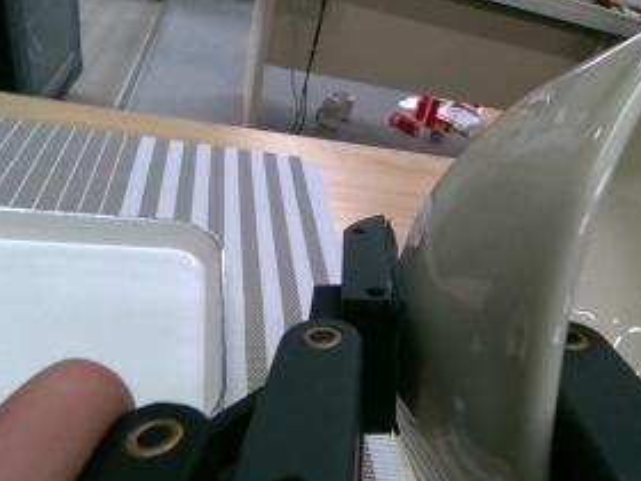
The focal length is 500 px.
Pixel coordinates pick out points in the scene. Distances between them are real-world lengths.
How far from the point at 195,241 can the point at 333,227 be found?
109 mm

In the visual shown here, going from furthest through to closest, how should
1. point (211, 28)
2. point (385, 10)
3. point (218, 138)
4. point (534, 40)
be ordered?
1. point (211, 28)
2. point (534, 40)
3. point (385, 10)
4. point (218, 138)

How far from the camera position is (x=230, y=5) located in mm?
3236

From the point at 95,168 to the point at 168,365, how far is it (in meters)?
0.190

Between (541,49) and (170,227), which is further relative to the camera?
(541,49)

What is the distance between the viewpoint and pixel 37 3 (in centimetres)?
136.2

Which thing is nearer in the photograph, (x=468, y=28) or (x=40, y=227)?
(x=40, y=227)

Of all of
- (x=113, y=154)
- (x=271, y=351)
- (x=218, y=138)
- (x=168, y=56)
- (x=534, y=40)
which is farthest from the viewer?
(x=168, y=56)

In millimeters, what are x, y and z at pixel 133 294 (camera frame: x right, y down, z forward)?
(-104, 30, 289)

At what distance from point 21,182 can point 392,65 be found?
1405 mm

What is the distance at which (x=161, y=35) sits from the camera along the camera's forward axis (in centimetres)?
252.4

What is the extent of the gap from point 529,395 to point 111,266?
289mm

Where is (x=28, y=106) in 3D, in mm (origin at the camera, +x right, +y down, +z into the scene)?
(-239, -111, 427)

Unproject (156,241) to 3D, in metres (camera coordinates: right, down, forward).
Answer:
(-0.101, 0.001, 0.319)

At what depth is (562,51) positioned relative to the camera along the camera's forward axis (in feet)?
5.257

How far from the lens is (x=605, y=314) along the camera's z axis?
0.129 meters

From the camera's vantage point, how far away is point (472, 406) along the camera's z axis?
6.1cm

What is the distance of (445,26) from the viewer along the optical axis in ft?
4.917

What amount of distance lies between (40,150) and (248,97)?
145.9cm

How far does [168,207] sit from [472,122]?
7.716ft

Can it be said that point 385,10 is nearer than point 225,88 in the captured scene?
Yes

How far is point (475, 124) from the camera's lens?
244.5cm

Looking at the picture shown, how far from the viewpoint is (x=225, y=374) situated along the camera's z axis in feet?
0.842
